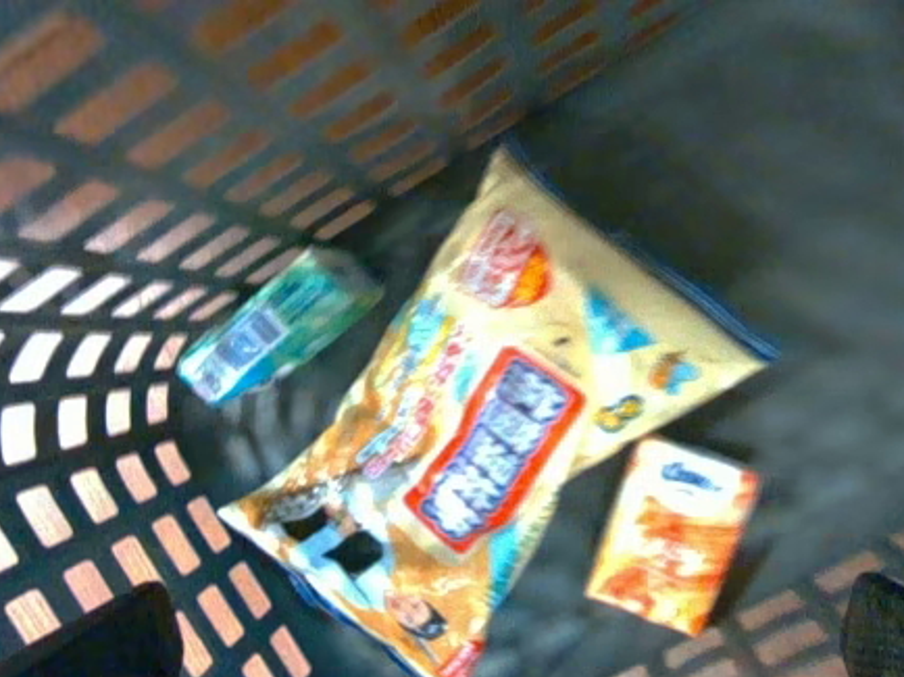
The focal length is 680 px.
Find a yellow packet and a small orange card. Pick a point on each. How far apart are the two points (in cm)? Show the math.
Yellow packet: pixel (559, 344), depth ≈ 23.8 cm
Small orange card: pixel (684, 509), depth ≈ 27.8 cm
Difference in the image plane ≈ 8.5 cm
Depth difference = 27.8 - 23.8 = 4.0 cm
Distance = √(difference in the image plane² + depth difference²) = √(8.5² + 4.0²) = 9.4 cm
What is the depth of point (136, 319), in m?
0.257
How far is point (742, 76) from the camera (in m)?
0.279
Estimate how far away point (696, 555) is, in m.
0.278
